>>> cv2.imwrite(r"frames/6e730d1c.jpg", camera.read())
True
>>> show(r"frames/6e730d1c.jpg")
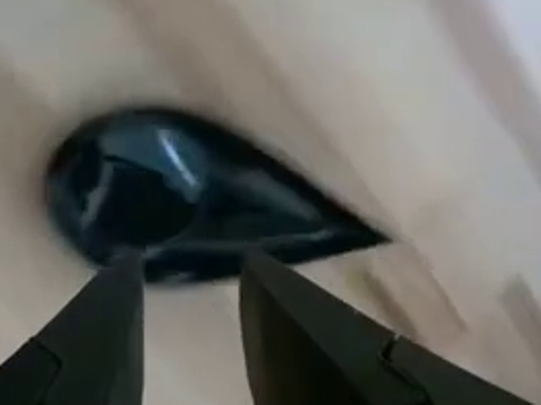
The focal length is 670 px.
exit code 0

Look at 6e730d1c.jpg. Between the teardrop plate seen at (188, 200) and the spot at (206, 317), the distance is 46 mm.
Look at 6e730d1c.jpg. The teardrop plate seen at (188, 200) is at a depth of 182 mm.
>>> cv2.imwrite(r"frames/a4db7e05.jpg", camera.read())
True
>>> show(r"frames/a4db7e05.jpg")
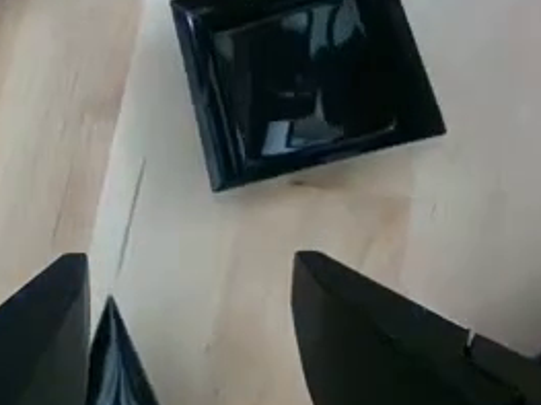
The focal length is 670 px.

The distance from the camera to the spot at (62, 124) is 213 mm.
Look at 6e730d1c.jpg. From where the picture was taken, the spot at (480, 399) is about 69 mm away.
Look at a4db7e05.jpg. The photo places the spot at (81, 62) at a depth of 217 mm.
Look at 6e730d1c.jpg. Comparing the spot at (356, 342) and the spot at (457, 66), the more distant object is the spot at (457, 66).
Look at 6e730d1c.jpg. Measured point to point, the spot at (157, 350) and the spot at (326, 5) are 116 mm apart.
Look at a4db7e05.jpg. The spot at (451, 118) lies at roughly 201 mm from the camera.
